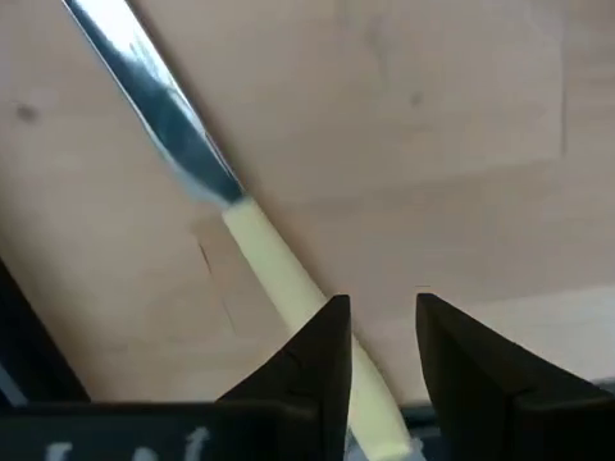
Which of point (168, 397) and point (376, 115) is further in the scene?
point (168, 397)

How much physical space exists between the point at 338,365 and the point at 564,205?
9.5cm

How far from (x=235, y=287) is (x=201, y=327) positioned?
28 mm

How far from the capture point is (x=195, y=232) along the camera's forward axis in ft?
0.49

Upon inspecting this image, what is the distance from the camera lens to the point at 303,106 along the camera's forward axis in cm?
12.2

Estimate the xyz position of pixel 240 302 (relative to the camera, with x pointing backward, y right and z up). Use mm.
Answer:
(-159, -25, -27)

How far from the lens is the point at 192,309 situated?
0.17 m

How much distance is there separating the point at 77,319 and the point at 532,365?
0.564ft

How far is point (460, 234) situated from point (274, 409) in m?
0.11

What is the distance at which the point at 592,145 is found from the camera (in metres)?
0.11

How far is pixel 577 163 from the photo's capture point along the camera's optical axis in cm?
11.5

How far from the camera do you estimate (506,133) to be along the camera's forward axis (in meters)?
0.11

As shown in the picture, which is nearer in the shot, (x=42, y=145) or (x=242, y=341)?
(x=42, y=145)

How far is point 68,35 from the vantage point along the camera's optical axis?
0.12 m

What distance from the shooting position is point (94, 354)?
0.18 metres

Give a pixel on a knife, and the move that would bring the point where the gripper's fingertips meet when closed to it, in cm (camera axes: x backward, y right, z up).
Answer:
[205,167], offset (-2.8, -5.2, 4.0)

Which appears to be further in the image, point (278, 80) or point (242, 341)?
point (242, 341)

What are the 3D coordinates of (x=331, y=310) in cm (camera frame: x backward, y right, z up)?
(-9.3, 0.6, -1.8)
